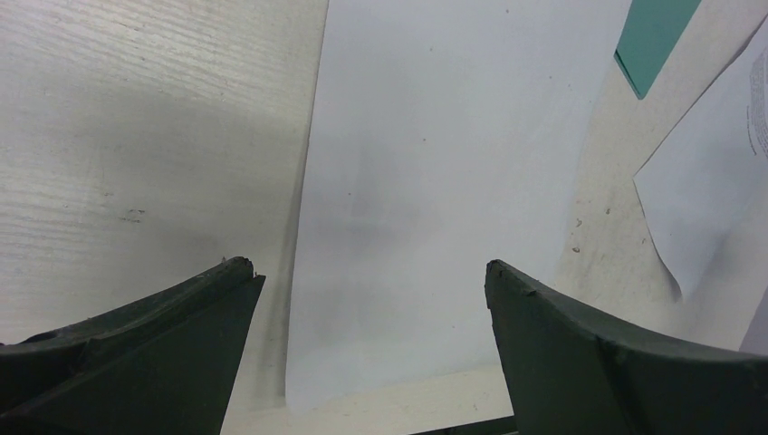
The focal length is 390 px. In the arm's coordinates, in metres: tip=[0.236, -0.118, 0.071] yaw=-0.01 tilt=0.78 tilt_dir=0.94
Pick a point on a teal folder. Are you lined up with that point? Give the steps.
Teal folder: at (659, 17)
Going straight down, the gripper lands at: (311, 226)
Error right in the picture ≈ 0.274 m
Error up in the picture ≈ 0.126 m
Picture right, in the arm's axes = (cos(yaw), sin(yaw)) = (cos(-0.01), sin(-0.01)) = (1.000, -0.010)
Picture up, in the arm's axes = (-sin(yaw), cos(yaw)) = (0.010, 1.000)
Move = error right × picture right + error up × picture up = 0.274 × (1.000, -0.010) + 0.126 × (0.010, 1.000) = (0.275, 0.123) m
Target = tip + move = (0.236, -0.118) + (0.275, 0.123) = (0.511, 0.005) m
Distance to move = √(0.275² + 0.123²) = 0.301 m
Lined up (within 0.02 m)? 0.301 ≥ 0.02, so no
